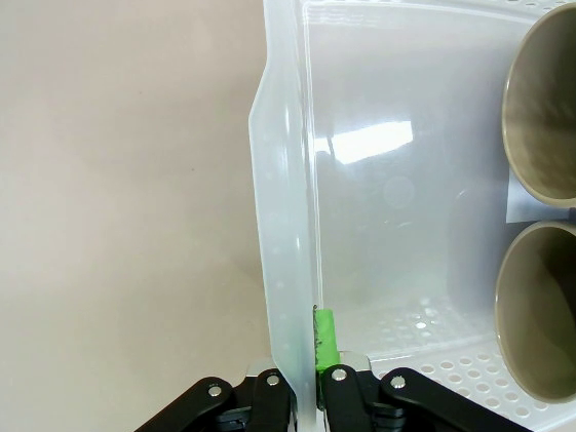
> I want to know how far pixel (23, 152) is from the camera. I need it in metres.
0.204
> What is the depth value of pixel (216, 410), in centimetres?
9.0
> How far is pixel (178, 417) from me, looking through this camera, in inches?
3.4
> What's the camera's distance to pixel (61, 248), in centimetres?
22.0
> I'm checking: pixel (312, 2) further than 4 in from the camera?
yes
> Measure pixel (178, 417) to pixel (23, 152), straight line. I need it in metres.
0.213
